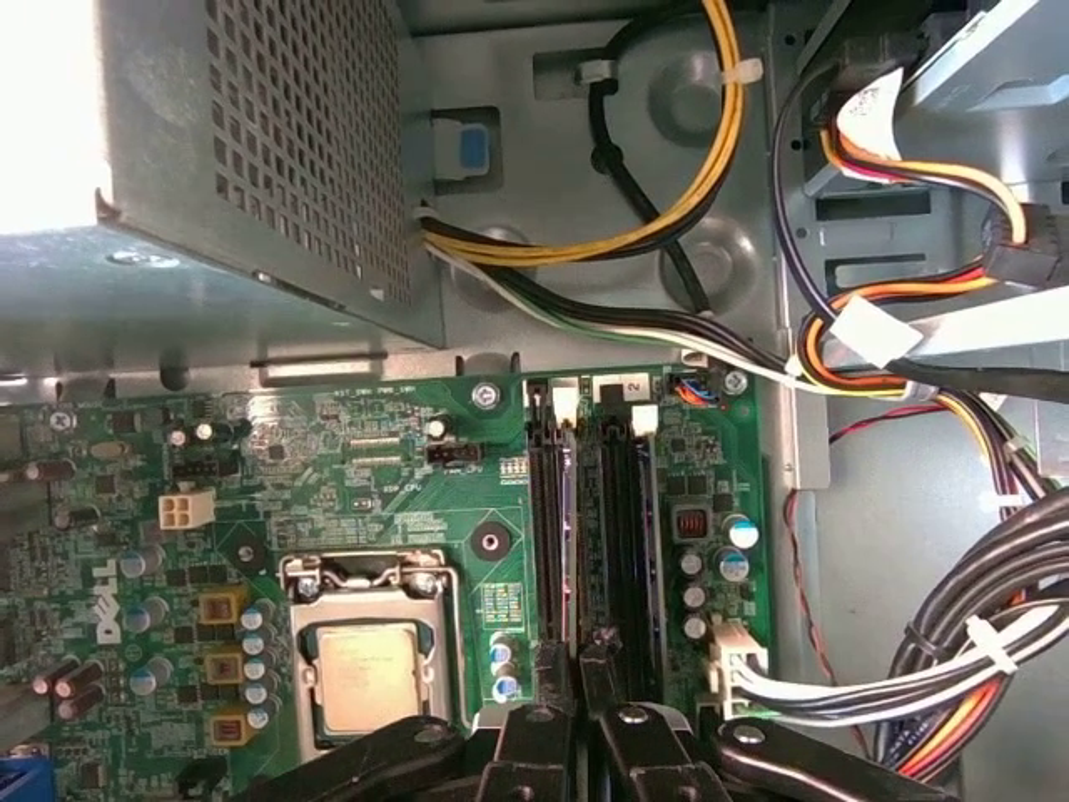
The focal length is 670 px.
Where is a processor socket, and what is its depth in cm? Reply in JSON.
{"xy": [369, 614], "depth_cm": 19.3}
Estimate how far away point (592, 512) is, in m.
0.185
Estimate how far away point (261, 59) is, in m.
0.089
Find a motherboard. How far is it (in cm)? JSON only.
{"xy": [251, 580], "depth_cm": 20.0}
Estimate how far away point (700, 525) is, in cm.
18.7
